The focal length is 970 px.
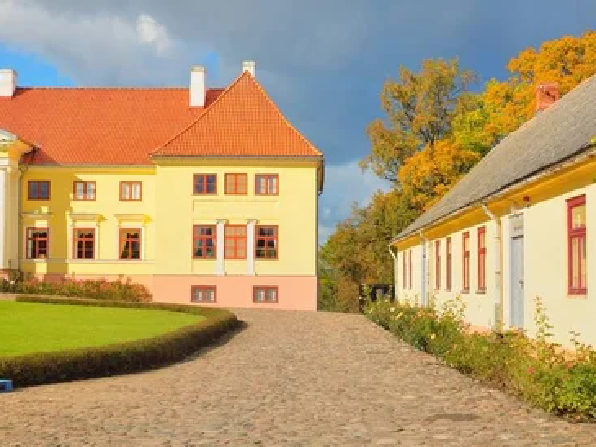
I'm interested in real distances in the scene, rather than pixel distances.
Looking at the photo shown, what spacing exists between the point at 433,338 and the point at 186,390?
619 centimetres

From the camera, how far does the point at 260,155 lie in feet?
134

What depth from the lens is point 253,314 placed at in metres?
34.2

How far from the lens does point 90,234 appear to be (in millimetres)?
43573

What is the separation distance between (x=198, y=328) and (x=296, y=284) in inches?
773

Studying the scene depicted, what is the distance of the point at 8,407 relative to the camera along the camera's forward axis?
11.8 m

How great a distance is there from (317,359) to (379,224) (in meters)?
31.9

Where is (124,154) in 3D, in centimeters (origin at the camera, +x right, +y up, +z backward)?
(-786, 315, -4413)

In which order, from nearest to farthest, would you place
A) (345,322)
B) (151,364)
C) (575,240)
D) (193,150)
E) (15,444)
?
(15,444), (575,240), (151,364), (345,322), (193,150)

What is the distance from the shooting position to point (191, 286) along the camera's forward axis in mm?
40765

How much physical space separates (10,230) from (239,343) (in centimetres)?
2378

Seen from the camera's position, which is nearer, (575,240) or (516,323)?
(575,240)

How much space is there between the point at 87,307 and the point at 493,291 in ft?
56.6

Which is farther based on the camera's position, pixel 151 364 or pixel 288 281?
pixel 288 281

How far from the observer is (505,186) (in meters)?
16.6

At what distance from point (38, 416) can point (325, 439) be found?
11.9 feet

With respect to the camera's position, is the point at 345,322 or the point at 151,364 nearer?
the point at 151,364

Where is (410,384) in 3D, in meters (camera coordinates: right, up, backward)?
(1.59, -2.27, -13.76)

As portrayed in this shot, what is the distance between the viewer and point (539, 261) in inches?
623

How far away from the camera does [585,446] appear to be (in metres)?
8.16

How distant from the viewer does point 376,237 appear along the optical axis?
4984 cm

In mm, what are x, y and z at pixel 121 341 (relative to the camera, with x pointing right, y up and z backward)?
(-3307, -2220, -18223)

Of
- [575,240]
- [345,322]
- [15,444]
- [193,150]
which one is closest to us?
[15,444]
